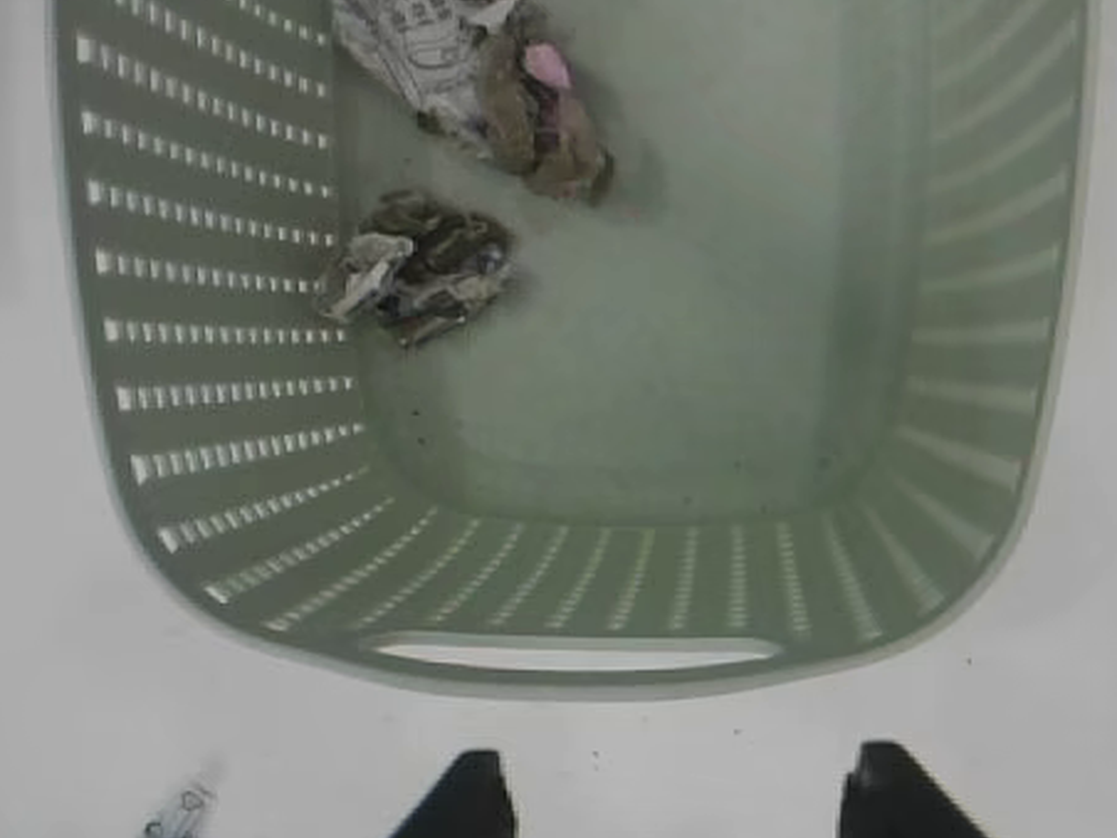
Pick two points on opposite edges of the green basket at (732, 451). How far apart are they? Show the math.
Physical size ≈ 15.1 cm
Edge pixels: (85, 333), (1056, 333)
Apparent size = 1056 - 85 = 971 px
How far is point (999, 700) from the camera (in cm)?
27.9
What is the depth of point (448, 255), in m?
0.259
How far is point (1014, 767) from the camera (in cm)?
28.1
